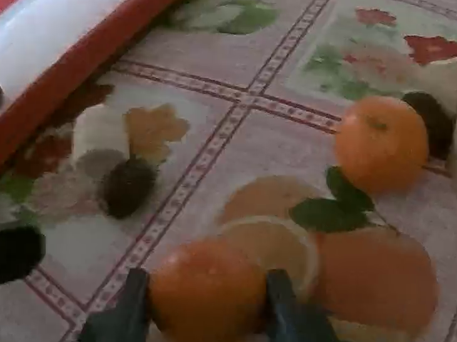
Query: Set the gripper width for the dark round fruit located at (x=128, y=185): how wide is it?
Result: 2.7 cm
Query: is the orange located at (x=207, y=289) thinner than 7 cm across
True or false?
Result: True
